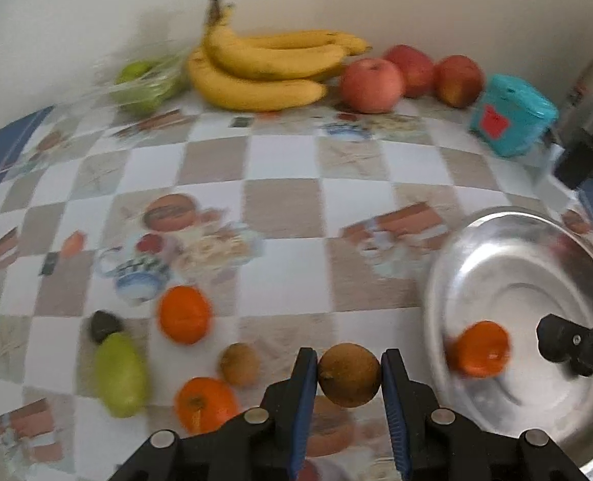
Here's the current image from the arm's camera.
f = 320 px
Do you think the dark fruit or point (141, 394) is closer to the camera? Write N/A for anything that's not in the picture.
point (141, 394)
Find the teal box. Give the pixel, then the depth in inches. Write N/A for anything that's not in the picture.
(514, 114), 11.0 inches
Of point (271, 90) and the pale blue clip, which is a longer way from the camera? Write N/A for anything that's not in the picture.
N/A
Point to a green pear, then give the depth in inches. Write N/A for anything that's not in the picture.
(120, 382), 6.0 inches
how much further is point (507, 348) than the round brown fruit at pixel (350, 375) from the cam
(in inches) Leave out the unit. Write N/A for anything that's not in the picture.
2.2
